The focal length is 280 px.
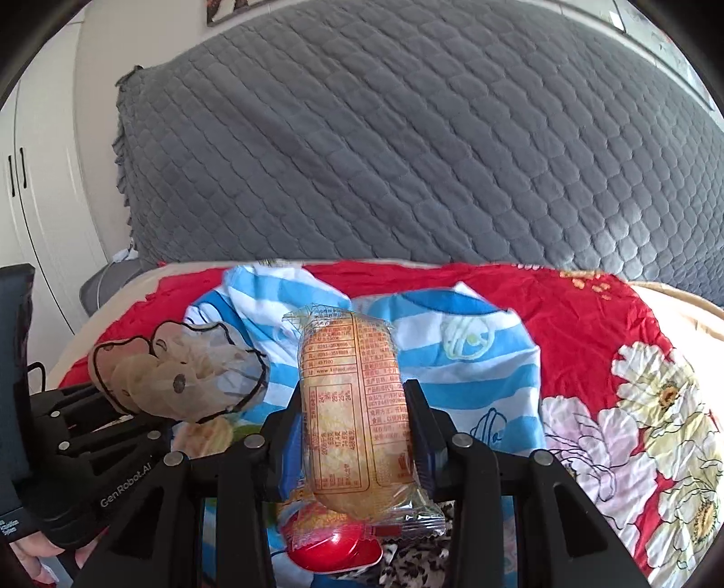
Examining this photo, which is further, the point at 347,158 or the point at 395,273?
the point at 347,158

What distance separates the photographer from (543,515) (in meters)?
0.042

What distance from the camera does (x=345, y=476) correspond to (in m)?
0.079

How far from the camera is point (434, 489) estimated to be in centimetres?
6.3

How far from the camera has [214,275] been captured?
0.405m

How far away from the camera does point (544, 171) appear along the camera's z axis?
0.328 meters

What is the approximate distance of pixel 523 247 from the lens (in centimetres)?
39.4

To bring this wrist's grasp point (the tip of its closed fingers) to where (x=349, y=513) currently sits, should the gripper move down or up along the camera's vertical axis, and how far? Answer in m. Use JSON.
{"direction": "down", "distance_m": 0.027}

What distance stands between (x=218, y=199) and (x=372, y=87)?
35.5 centimetres

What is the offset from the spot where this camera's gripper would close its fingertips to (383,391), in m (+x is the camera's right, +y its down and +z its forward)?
(0.007, -0.010, -0.034)

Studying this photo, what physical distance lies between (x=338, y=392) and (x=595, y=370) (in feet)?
0.801

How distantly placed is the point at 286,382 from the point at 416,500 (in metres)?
0.190

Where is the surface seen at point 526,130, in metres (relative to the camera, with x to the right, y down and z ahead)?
(0.262, -0.291, 0.304)

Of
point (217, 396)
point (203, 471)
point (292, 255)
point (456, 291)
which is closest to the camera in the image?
point (203, 471)

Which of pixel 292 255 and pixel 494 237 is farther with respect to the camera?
pixel 292 255

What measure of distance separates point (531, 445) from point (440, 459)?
0.313 feet

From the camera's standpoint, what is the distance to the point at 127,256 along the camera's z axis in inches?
30.85

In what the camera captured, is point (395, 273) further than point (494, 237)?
No

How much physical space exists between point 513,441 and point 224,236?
0.570 m

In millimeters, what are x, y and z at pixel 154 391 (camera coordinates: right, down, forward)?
(-104, 38, 109)

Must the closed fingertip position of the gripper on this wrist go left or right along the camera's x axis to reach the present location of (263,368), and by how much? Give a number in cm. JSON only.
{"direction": "left", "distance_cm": 5.3}

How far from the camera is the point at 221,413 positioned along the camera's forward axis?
117mm

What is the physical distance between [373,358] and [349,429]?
0.028m

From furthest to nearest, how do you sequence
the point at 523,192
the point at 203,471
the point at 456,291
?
the point at 523,192 > the point at 456,291 > the point at 203,471

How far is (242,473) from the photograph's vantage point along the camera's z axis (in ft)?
0.203

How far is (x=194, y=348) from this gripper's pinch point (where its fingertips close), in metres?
0.103

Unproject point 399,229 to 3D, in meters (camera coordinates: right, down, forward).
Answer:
(0.064, -0.140, 0.431)
